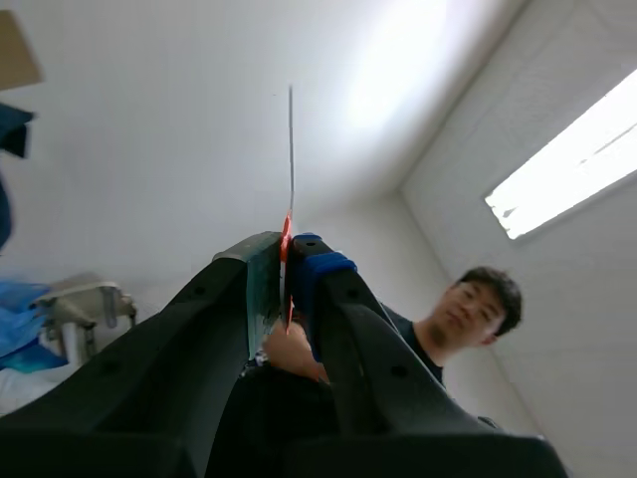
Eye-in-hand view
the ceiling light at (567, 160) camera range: 1.45 m.
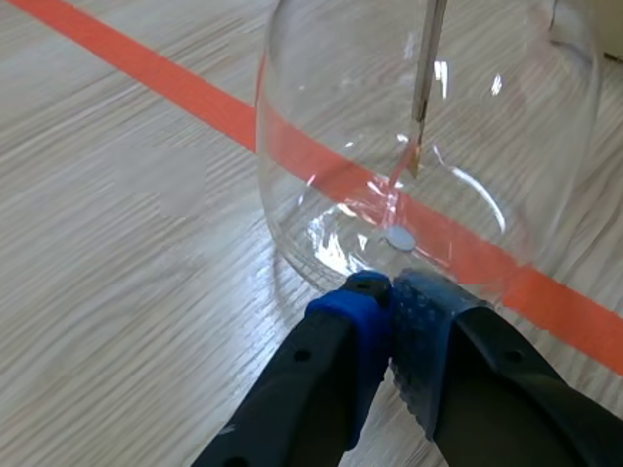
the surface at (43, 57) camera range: 0.28 m.
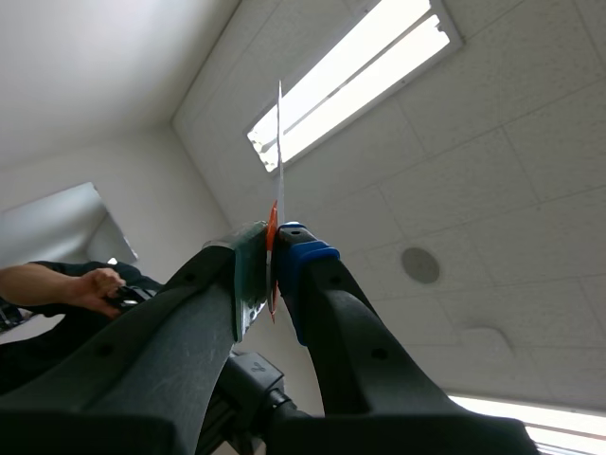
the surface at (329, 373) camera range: 0.08 m.
